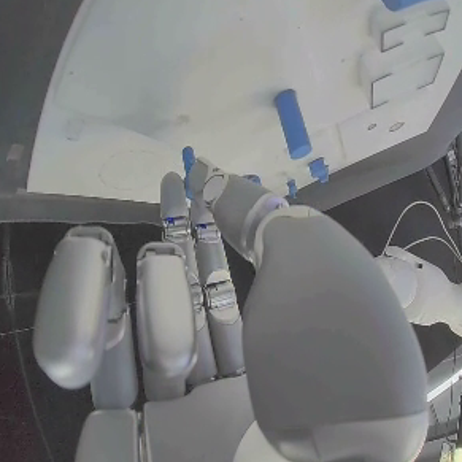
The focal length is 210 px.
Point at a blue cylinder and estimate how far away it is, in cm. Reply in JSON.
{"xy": [286, 105], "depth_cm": 13.7}
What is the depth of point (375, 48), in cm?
11.5
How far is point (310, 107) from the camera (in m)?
0.179
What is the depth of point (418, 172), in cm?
63.5
